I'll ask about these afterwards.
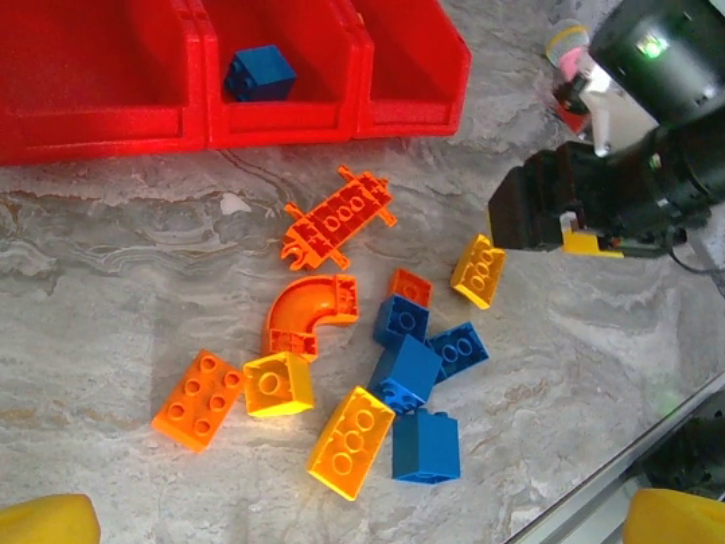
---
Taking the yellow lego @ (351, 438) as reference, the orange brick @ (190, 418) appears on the left side in the photo.
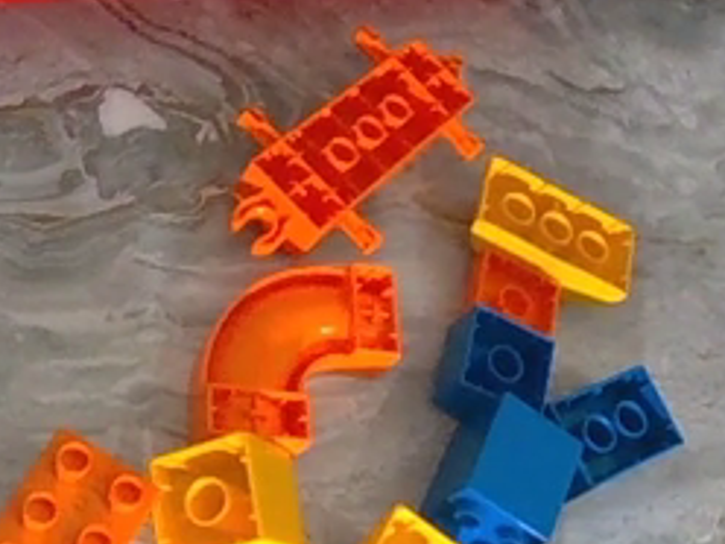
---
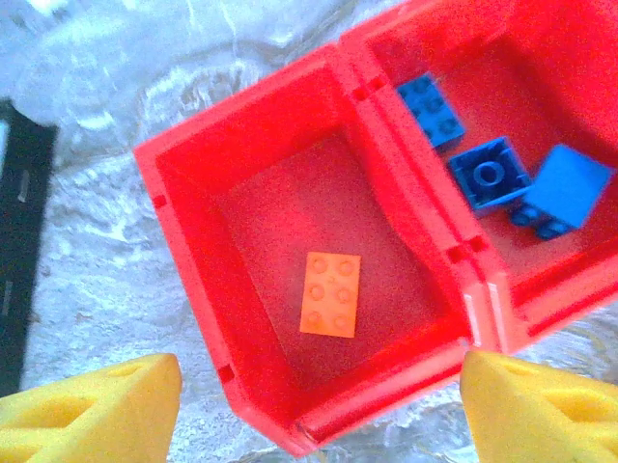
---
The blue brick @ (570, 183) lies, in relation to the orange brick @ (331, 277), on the right side of it in the image.
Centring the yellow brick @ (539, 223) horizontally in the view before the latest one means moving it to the left.
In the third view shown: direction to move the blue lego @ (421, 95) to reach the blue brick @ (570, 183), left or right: right
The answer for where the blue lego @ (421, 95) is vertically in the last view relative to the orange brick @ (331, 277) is up.
